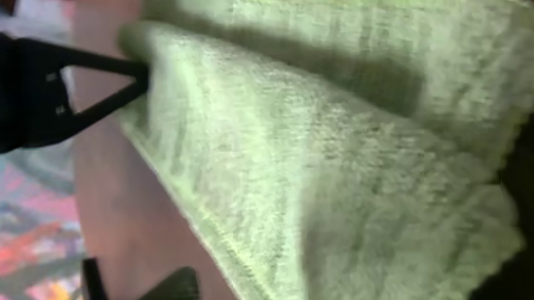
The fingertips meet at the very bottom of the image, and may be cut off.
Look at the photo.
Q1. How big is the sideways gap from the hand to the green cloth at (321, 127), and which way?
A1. Right: 0.004m

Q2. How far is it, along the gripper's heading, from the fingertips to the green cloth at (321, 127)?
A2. 0.015m

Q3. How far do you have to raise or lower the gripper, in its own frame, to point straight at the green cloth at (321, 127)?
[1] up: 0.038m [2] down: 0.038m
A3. [1] up: 0.038m

